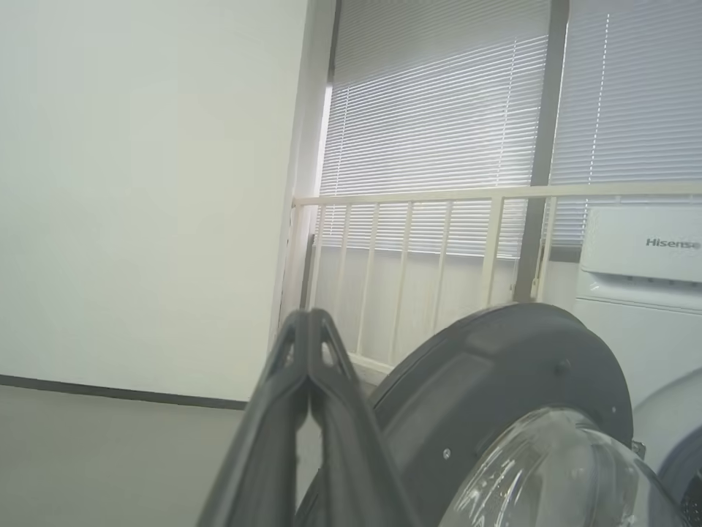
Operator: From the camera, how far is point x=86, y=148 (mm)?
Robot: 1111 mm
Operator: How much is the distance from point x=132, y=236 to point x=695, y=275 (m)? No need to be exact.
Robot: 1.41 m
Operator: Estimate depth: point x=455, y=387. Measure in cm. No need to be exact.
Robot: 24 cm
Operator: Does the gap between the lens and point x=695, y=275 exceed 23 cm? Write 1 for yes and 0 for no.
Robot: 1
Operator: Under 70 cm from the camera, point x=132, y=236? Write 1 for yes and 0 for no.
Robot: 0
